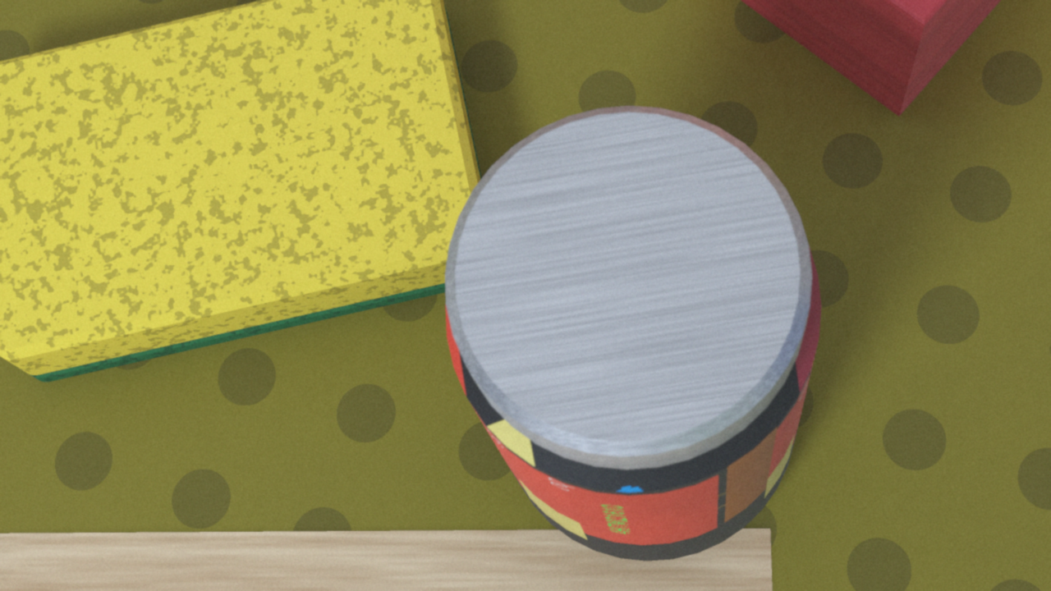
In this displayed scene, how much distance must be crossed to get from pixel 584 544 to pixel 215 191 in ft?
0.379

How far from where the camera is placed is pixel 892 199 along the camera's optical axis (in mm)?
392

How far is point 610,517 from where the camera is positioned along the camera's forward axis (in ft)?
1.028

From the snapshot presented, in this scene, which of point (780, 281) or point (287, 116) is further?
point (287, 116)

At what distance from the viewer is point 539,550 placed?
0.377 meters

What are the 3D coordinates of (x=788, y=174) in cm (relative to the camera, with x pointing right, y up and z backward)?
(6.2, 2.8, -39.6)

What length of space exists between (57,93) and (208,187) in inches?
1.77

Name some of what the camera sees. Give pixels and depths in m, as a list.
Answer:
- jar (635, 327): 0.272 m

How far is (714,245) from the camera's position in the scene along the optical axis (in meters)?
0.274

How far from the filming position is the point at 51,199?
0.387 m

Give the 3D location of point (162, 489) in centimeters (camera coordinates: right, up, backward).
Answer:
(-8.4, -4.5, -39.0)

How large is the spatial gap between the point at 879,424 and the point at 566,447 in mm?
129

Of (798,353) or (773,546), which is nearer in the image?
(798,353)

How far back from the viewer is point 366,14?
392 mm

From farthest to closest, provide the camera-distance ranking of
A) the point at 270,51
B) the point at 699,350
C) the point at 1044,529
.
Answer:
the point at 270,51
the point at 1044,529
the point at 699,350

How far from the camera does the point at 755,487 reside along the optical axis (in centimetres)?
32.7

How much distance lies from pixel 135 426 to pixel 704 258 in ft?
0.574

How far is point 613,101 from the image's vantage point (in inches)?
15.98
